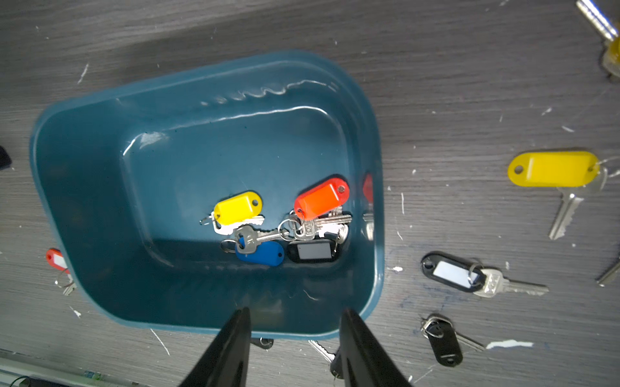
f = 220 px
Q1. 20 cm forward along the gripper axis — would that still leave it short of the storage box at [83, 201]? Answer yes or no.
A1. No

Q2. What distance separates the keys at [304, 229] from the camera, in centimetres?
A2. 19.0

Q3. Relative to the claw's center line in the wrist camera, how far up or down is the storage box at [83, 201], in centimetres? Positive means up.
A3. 0.6

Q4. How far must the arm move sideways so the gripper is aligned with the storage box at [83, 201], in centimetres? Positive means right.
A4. -17.4

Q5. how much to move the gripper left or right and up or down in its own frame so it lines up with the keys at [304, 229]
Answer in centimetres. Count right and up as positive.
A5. [0.2, -2.3]

